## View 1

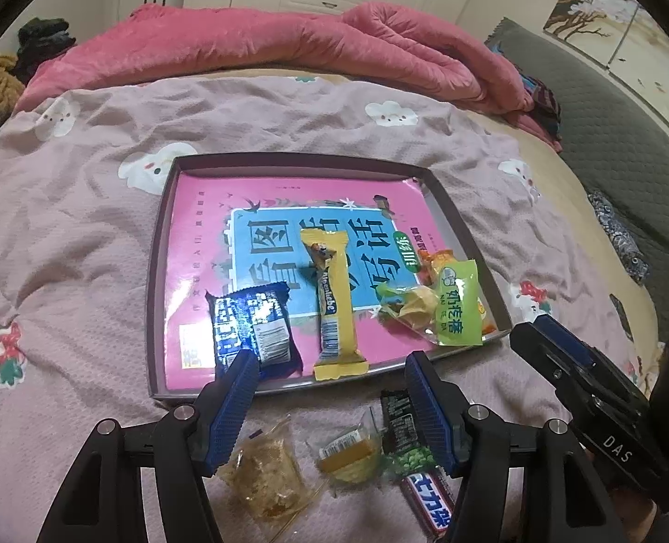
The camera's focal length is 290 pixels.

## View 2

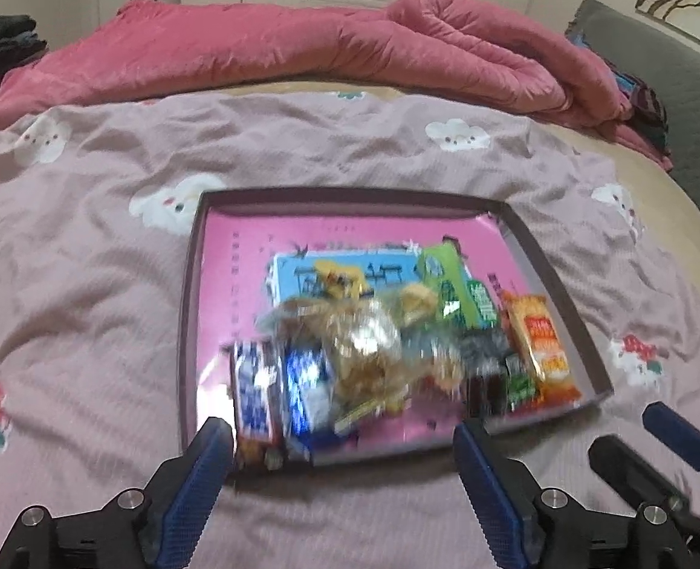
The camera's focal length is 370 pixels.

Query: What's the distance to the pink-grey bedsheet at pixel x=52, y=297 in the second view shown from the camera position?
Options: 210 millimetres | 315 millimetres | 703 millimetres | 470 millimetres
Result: 210 millimetres
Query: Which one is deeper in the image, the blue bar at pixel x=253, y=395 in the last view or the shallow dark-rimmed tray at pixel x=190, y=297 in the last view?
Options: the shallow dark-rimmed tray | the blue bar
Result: the shallow dark-rimmed tray
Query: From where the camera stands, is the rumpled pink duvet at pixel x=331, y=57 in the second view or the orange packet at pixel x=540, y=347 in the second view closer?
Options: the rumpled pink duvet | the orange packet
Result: the orange packet
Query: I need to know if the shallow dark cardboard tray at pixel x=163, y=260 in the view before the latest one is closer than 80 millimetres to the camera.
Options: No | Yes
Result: No
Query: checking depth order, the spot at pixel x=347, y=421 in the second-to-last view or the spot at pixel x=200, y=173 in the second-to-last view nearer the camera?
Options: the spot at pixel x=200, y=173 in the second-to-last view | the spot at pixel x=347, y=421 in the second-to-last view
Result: the spot at pixel x=347, y=421 in the second-to-last view
